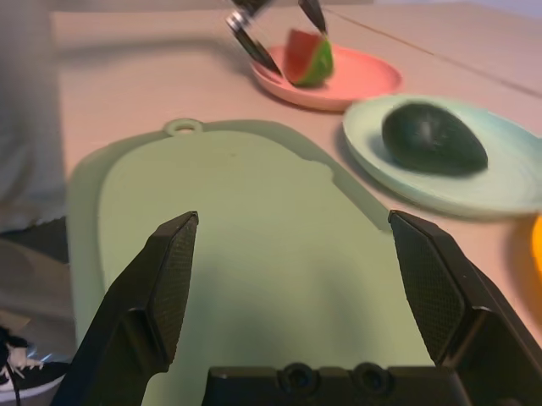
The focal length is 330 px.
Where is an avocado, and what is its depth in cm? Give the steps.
Position in the image: (426, 139)
Opposite edges: (430, 173), (440, 108)
Size in the image = sqrt((440 - 430)^2 + (173 - 108)^2) = 66 px
True size: about 5.6 cm
Depth = focal length * true size / size in the image = 330 * 5.6 / 66 = 28.0 cm
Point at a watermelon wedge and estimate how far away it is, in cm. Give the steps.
Position in the image: (307, 67)
Opposite edges: (305, 86), (312, 33)
Size in the image = sqrt((312 - 305)^2 + (86 - 33)^2) = 53 px
True size: about 6.3 cm
Depth = focal length * true size / size in the image = 330 * 6.3 / 53 = 39.2 cm
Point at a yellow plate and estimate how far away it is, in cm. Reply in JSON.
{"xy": [539, 237], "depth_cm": 22.1}
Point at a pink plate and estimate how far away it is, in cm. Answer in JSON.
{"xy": [362, 76], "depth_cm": 45.4}
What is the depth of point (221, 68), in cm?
48.0
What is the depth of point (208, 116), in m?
0.37
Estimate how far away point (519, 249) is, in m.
0.24
